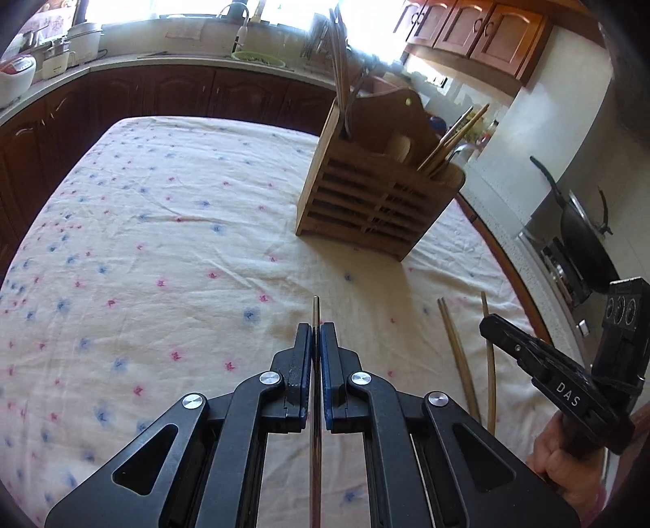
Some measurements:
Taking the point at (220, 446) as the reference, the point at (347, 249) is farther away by 23 centimetres.
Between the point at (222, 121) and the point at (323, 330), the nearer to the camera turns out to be the point at (323, 330).
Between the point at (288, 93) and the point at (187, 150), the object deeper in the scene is the point at (288, 93).
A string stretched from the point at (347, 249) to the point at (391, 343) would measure 12 centimetres.
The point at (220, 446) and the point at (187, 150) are 38 centimetres apart.
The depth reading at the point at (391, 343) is 22 centimetres.
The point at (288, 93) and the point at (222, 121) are 81 centimetres apart.
